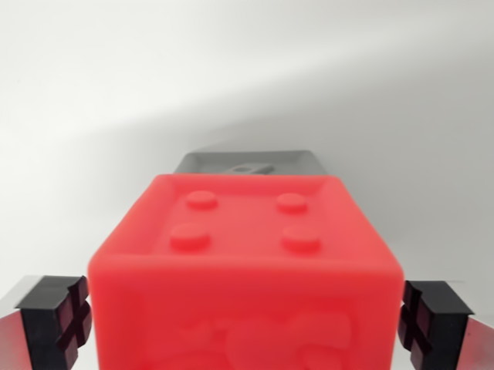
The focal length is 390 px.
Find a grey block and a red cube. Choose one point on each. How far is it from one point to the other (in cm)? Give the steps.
Grey block: at (290, 162), depth ≈ 15.4 cm
Red cube: at (227, 271), depth ≈ 6.7 cm
Difference in the image plane ≈ 3.1 cm
Depth difference = 15.4 - 6.7 = 8.7 cm
Distance = √(difference in the image plane² + depth difference²) = √(3.1² + 8.7²) = 9.2 cm
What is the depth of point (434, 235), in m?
0.174
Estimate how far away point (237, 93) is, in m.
0.157
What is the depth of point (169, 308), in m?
0.069
